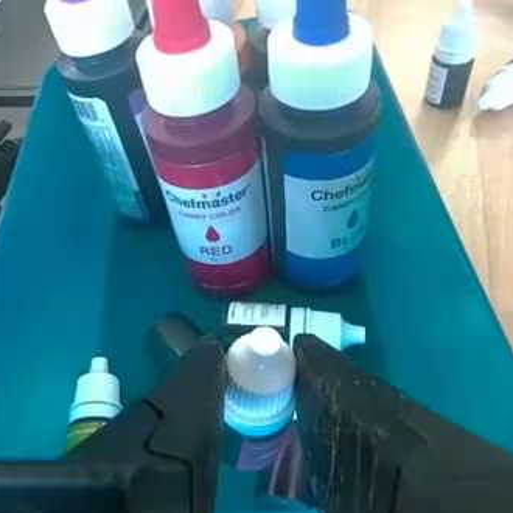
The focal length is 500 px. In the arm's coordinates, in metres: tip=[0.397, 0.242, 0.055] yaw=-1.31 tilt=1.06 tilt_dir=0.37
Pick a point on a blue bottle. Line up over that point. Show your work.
Blue bottle: pixel (322, 148)
Spot straight below the gripper: (262, 362)
Error right in the image ≈ 0.021 m
Error up in the image ≈ 0.060 m
Image right, in the arm's axes = (cos(yaw), sin(yaw)) = (cos(-1.31), sin(-1.31)) = (0.258, -0.966)
Image up, in the arm's axes = (-sin(yaw), cos(yaw)) = (0.966, 0.258)
Move = error right * image right + error up * image up = 0.021 * (0.258, -0.966) + 0.060 * (0.966, 0.258) = (0.063, -0.005) m
Target = tip + move = (0.397, 0.242) + (0.063, -0.005) = (0.460, 0.237) m
Length of the move = sqrt(0.063^2 + (-0.005)^2) = 0.063 m
Already lined up (within 0.02 m)? 0.063 >= 0.02, so no
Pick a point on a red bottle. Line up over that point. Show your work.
Red bottle: pixel (205, 154)
Spot straight below the gripper: (262, 362)
Error right in the image ≈ -0.011 m
Error up in the image ≈ 0.063 m
Image right, in the arm's axes = (cos(yaw), sin(yaw)) = (cos(-1.31), sin(-1.31)) = (0.258, -0.966)
Image up, in the arm's axes = (-sin(yaw), cos(yaw)) = (0.966, 0.258)
Move = error right * image right + error up * image up = -0.011 * (0.258, -0.966) + 0.063 * (0.966, 0.258) = (0.058, 0.027) m
Target = tip + move = (0.397, 0.242) + (0.058, 0.027) = (0.455, 0.269) m
Length of the move = sqrt(0.058^2 + 0.027^2) = 0.064 m
Already lined up (within 0.02 m)? 0.064 >= 0.02, so no
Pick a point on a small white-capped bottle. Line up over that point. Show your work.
Small white-capped bottle: pixel (258, 386)
Spot straight below the gripper: (262, 362)
Error right in the image ≈ 0.000 m
Error up in the image ≈ -0.008 m
Image right, in the arm's axes = (cos(yaw), sin(yaw)) = (cos(-1.31), sin(-1.31)) = (0.258, -0.966)
Image up, in the arm's axes = (-sin(yaw), cos(yaw)) = (0.966, 0.258)
Move = error right * image right + error up * image up = 0.000 * (0.258, -0.966) + (-0.008) * (0.966, 0.258) = (-0.008, -0.002) m
Target = tip + move = (0.397, 0.242) + (-0.008, -0.002) = (0.389, 0.240) m
Length of the move = sqrt((-0.008)^2 + (-0.002)^2) = 0.008 m
Already lined up (within 0.02 m)? 0.008 < 0.02, so yes
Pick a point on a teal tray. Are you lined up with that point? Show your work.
Teal tray: pixel (434, 296)
Spot straight below the gripper: (262, 362)
Error right in the image ≈ 0.047 m
Error up in the image ≈ 0.028 m
Image right, in the arm's axes = (cos(yaw), sin(yaw)) = (cos(-1.31), sin(-1.31)) = (0.258, -0.966)
Image up, in the arm's axes = (-sin(yaw), cos(yaw)) = (0.966, 0.258)
Move = error right * image right + error up * image up = 0.047 * (0.258, -0.966) + 0.028 * (0.966, 0.258) = (0.039, -0.038) m
Target = tip + move = (0.397, 0.242) + (0.039, -0.038) = (0.436, 0.204) m
Length of the move = sqrt(0.039^2 + (-0.038)^2) = 0.054 m
Lined up (within 0.02 m)? 0.054 >= 0.02, so no
